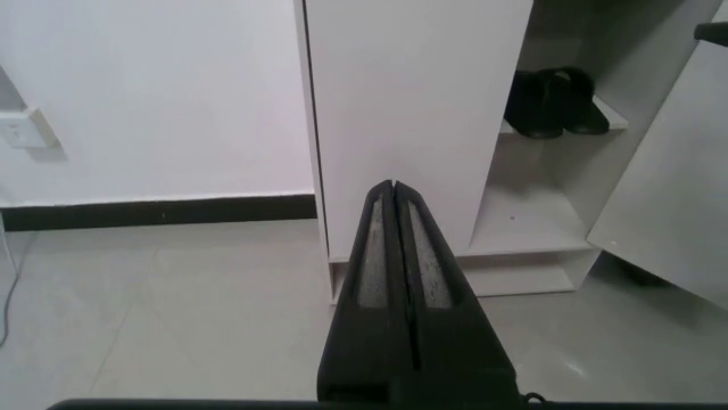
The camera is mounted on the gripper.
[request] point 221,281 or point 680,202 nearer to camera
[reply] Point 680,202.
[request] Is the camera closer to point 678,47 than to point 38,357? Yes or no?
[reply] Yes.
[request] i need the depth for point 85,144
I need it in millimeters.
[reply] 627mm.
